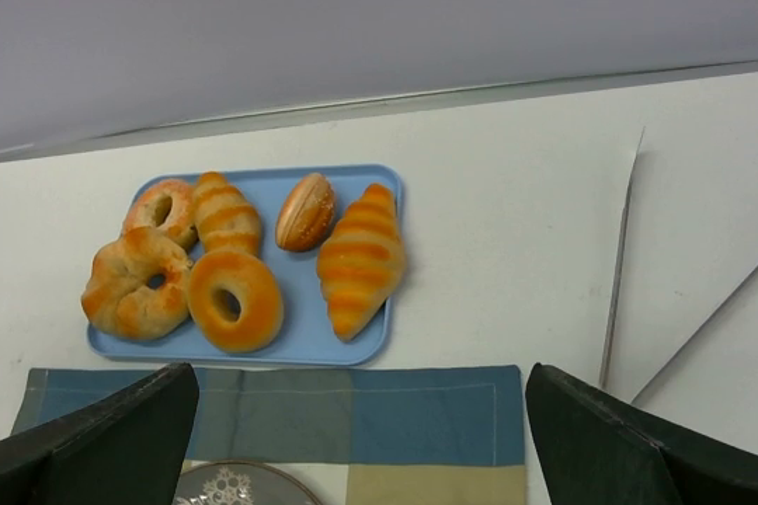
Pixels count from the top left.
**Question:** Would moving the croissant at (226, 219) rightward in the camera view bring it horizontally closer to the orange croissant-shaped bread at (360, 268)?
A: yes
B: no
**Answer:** A

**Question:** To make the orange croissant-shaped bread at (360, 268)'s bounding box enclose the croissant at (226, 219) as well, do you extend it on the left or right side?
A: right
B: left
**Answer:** B

